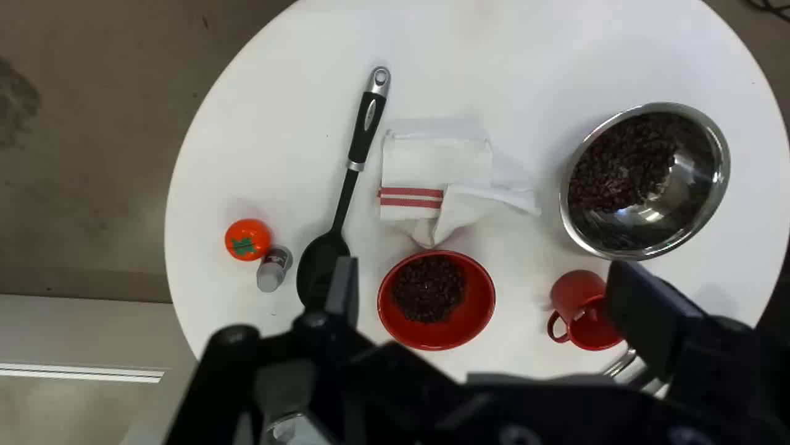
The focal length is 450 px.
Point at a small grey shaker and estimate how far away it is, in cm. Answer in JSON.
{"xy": [273, 270], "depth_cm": 59.6}
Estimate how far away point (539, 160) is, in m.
0.57
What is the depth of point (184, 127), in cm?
138.3
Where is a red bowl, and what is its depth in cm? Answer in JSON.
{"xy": [476, 316], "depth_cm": 60.4}
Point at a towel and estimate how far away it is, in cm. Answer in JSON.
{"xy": [436, 161], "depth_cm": 55.0}
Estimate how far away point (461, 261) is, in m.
0.59
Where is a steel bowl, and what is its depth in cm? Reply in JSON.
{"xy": [650, 185], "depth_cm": 56.6}
